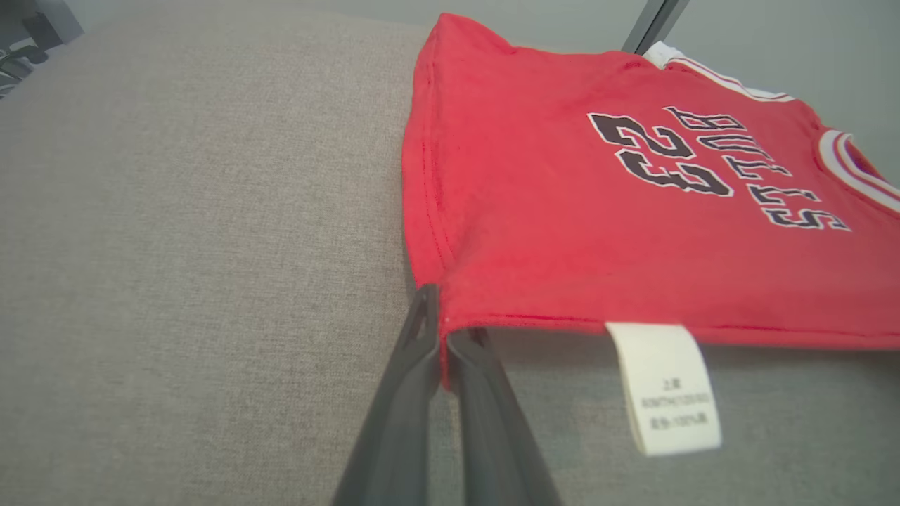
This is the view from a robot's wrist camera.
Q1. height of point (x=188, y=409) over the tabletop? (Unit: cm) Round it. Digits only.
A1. 0

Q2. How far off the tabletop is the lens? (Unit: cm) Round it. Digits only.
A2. 16

